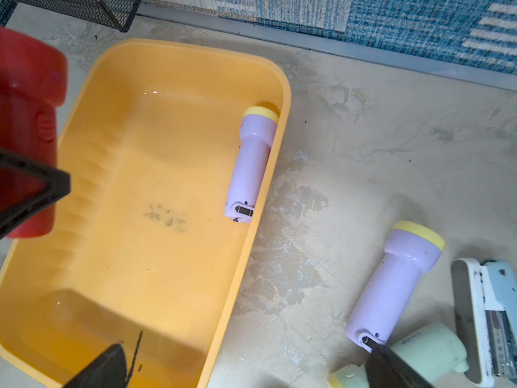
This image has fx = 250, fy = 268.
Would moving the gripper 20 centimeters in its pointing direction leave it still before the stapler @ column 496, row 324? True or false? false
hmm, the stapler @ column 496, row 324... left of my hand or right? right
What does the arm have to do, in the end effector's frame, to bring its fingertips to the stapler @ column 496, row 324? right 22.5 centimeters, then down 9.2 centimeters, then forward 10.3 centimeters
